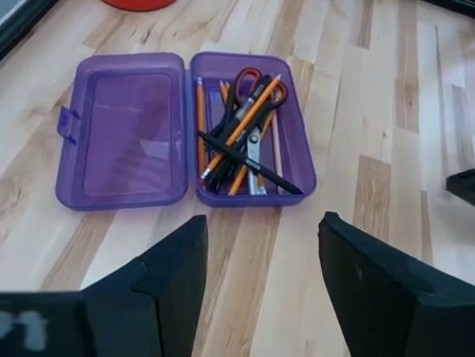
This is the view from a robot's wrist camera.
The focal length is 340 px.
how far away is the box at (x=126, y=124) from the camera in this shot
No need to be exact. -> Close to 42 cm.
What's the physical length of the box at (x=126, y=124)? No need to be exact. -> Maybe 29 cm.
